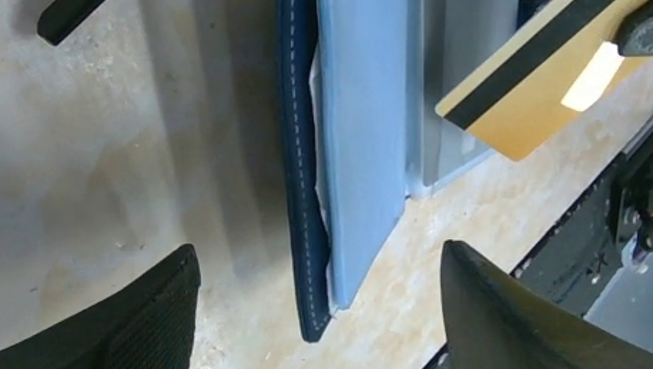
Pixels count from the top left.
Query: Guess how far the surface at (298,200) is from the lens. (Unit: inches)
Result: 6 inches.
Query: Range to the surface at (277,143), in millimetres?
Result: 183 millimetres.
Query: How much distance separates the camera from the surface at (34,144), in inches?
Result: 5 inches.
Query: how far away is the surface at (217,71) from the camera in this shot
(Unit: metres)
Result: 0.16 metres.
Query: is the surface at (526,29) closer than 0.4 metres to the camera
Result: Yes.
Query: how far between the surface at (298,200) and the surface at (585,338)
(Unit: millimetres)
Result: 79 millimetres.
